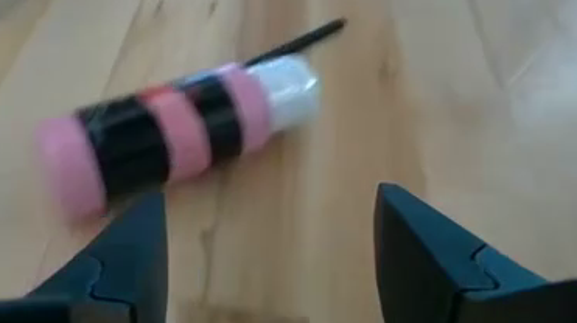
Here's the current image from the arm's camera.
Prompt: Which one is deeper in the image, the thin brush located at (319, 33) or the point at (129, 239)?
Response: The thin brush located at (319, 33).

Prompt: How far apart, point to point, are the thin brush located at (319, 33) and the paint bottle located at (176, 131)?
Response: 11.4 cm.

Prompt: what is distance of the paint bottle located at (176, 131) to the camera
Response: 16.1 cm.

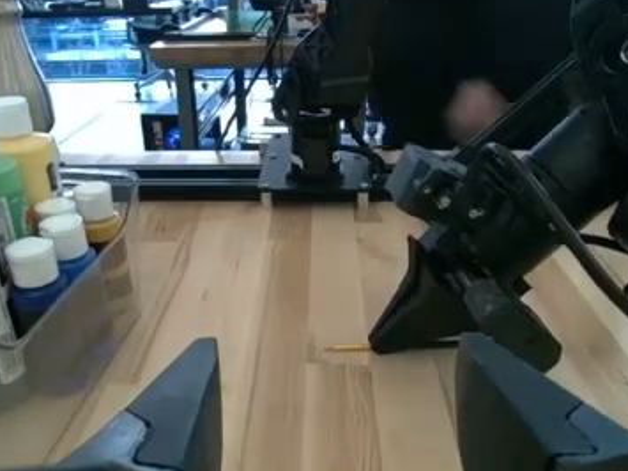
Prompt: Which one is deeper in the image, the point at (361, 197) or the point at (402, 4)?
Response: The point at (402, 4).

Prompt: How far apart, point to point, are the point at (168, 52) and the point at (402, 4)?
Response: 117.0 cm.

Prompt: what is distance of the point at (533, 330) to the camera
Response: 32.7 cm.

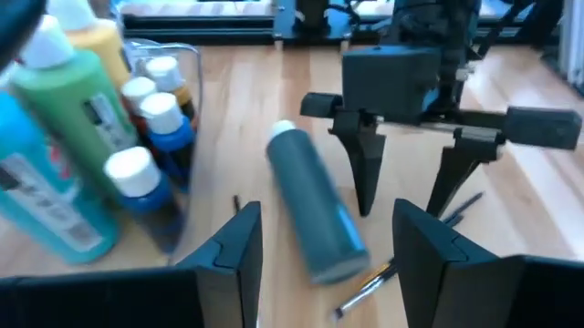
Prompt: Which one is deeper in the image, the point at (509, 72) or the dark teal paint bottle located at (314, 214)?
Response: The point at (509, 72).

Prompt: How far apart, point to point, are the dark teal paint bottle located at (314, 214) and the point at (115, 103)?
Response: 17.3 cm.

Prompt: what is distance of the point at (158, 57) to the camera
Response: 27.0 cm.

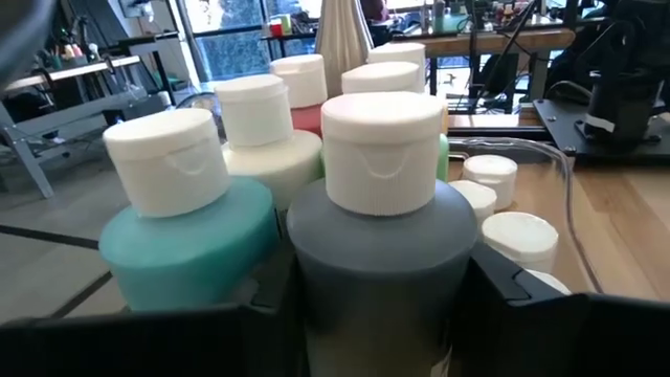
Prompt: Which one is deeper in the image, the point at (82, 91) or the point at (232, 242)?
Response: The point at (82, 91).

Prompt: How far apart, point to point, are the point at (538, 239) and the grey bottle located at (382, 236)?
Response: 8.4 cm.

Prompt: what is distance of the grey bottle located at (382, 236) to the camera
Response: 7.6 cm.

